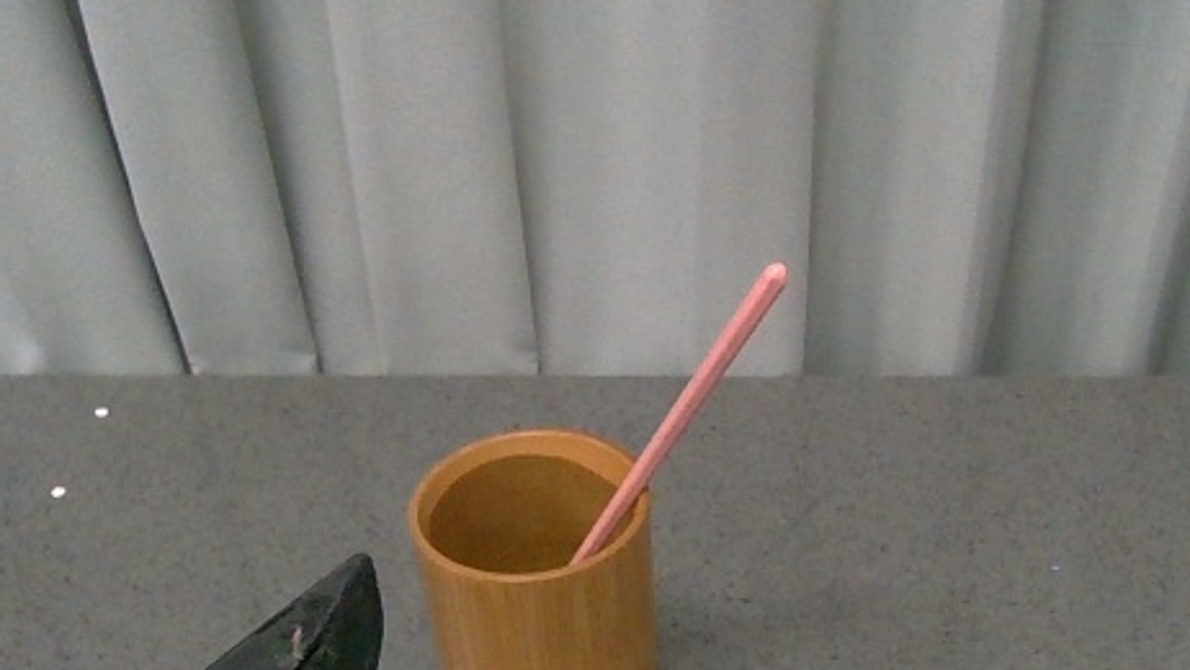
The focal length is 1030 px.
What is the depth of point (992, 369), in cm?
70.7
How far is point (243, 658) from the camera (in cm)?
8.2
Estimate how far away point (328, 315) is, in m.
0.65
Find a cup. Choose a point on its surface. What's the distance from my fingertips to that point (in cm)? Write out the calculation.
Where the fingertips would meet: at (777, 583), depth ≈ 10.0 cm
Cup: at (544, 637), depth ≈ 32.8 cm
Ahead = object depth − fingertip depth = 32.8 − 10.0 = 22.8 cm
Right of the fingertips ≈ -5.6 cm
Down from the fingertips ≈ 6.8 cm
Total distance = √(ahead² + right² + down²) = √(22.8² + (-5.6)² + 6.8²) = 24.4 cm
